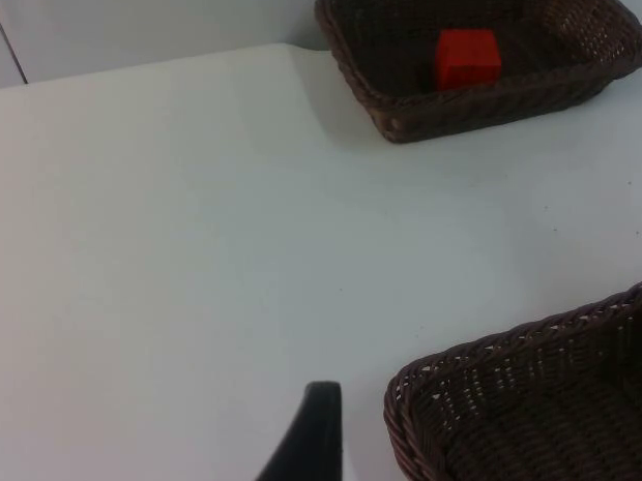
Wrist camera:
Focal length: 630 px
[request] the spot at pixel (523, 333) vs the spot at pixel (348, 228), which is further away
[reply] spot at pixel (348, 228)
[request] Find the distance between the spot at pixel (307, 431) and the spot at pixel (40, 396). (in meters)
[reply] 0.418
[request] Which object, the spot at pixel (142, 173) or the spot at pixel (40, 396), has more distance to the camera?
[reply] spot at pixel (142, 173)
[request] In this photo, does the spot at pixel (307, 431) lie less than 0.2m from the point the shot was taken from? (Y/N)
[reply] Y
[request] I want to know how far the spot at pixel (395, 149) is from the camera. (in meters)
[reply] 0.607
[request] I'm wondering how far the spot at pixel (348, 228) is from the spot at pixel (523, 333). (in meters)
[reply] 0.186
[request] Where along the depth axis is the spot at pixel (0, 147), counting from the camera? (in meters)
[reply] 0.607
